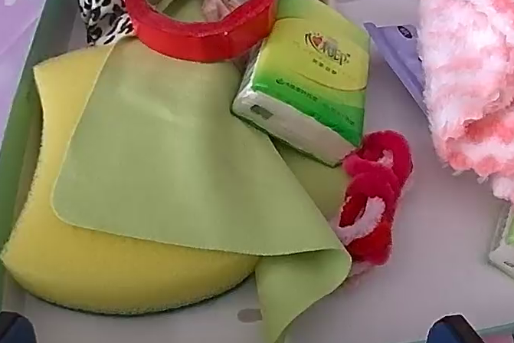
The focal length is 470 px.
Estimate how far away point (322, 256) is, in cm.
13.1
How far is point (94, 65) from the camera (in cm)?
16.5
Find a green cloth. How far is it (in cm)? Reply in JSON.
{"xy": [173, 159], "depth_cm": 14.3}
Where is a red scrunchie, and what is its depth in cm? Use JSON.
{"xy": [376, 194], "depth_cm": 15.3}
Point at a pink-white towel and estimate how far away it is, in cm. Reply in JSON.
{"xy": [502, 67], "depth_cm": 15.5}
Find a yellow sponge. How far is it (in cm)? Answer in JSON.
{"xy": [104, 259], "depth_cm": 12.9}
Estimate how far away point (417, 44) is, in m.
0.188
